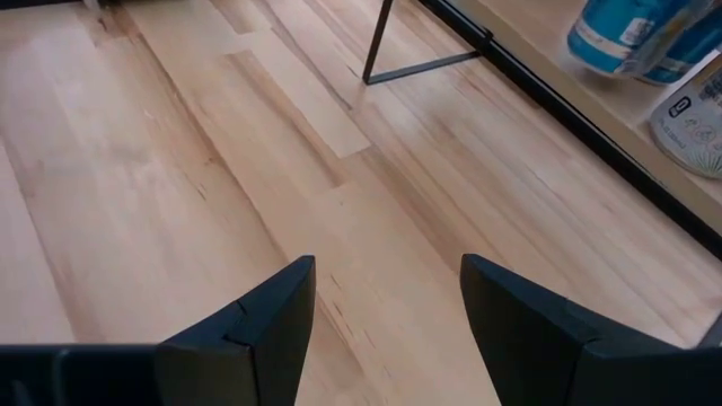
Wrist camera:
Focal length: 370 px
How far apart, point to point, are the point at x=468, y=215 and the point at x=451, y=219? Give it in meters. A rough figure will do. Answer in JSON. Answer: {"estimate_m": 0.02}
What distance separates the point at x=357, y=345 from the camera? Give it in meters. A rough figure will do. Answer in JSON. Answer: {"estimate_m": 0.26}
From the point at x=561, y=369, how far is the point at x=266, y=169? Give it in meters. A rough figure will do. Answer in JSON. Answer: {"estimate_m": 0.29}
Between the point at x=468, y=215 and the point at x=361, y=71, which is further from where the shot was taken? Answer in JSON. Answer: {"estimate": "point at x=361, y=71"}
